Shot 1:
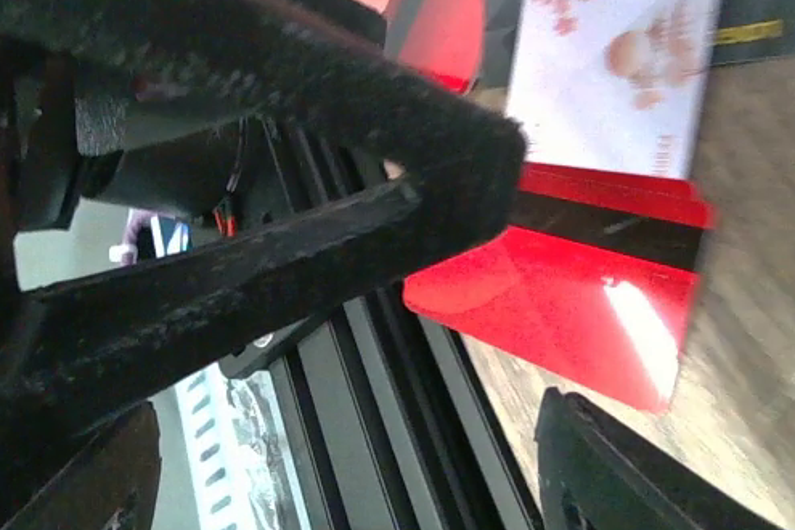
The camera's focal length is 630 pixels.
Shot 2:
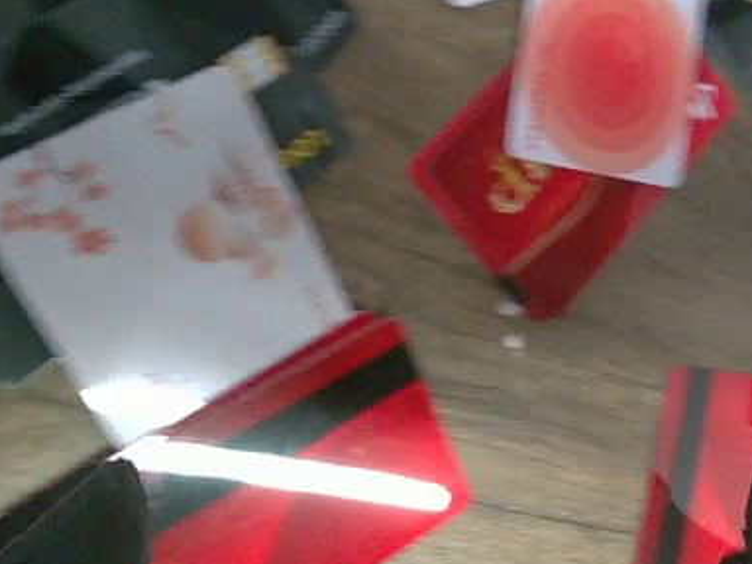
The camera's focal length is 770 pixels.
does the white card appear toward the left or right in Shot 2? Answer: Left
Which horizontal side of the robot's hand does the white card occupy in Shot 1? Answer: Right
